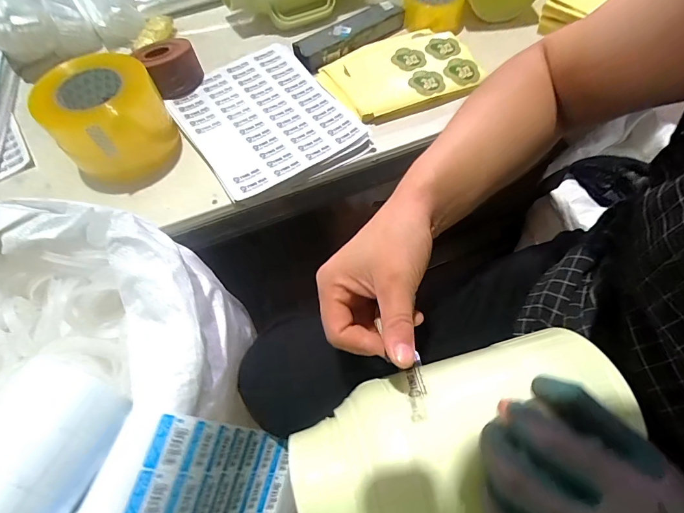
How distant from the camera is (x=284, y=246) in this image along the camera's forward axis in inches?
40.56

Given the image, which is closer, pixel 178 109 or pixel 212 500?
pixel 212 500

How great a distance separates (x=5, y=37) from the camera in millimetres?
770

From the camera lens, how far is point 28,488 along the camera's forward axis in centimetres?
24.3

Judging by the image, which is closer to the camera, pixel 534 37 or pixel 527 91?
pixel 527 91

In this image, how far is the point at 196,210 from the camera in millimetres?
552

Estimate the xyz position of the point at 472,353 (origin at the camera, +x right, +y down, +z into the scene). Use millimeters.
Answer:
(116, 86, 324)

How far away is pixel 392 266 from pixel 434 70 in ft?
1.51

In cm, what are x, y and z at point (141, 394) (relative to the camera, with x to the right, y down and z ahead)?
(-15.2, 10.5, 29.1)

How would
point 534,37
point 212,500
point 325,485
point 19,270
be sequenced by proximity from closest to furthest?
1. point 325,485
2. point 212,500
3. point 19,270
4. point 534,37

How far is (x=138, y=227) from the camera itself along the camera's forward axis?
34.9 centimetres

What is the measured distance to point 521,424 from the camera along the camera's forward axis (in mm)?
202

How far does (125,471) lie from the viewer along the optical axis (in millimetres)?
254

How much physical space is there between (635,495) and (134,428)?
308 mm

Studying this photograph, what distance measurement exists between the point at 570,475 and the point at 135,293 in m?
0.34

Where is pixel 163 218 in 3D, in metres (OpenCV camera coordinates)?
(-0.243, -0.051, 0.531)

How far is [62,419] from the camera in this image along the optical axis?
0.27 meters

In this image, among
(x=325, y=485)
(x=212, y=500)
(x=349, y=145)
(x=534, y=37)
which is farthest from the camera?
(x=534, y=37)

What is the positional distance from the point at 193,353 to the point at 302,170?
278mm

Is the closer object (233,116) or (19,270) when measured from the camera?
(19,270)

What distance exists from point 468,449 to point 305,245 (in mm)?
848

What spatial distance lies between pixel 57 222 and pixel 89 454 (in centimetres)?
21.1

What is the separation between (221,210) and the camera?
0.49 metres
